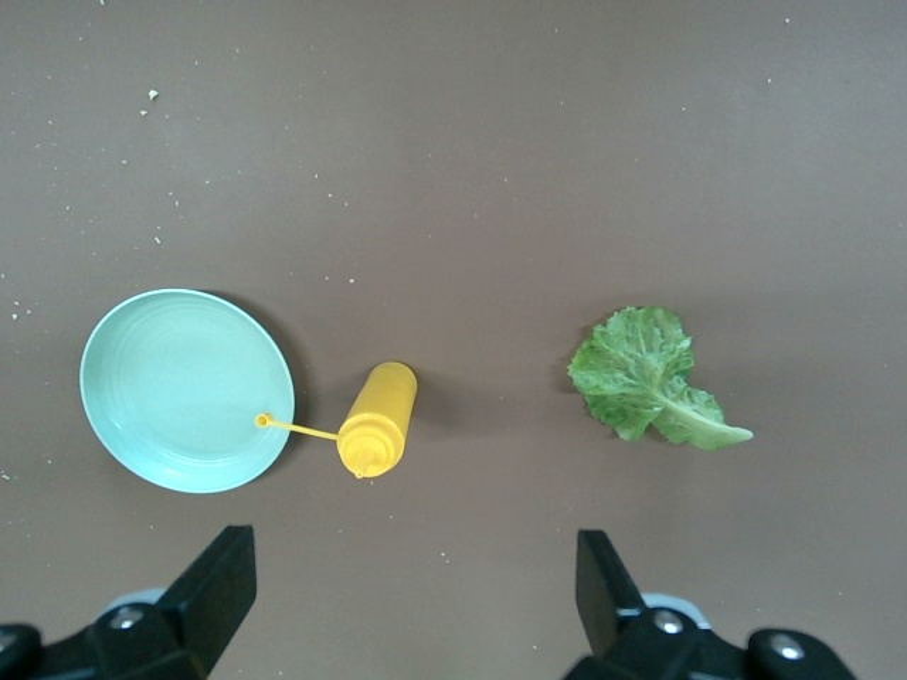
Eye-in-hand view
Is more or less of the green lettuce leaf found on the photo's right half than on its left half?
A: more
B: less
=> A: more
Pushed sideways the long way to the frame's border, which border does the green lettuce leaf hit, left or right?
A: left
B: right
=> A: left
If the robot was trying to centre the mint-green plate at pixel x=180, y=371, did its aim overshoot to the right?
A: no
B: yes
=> B: yes
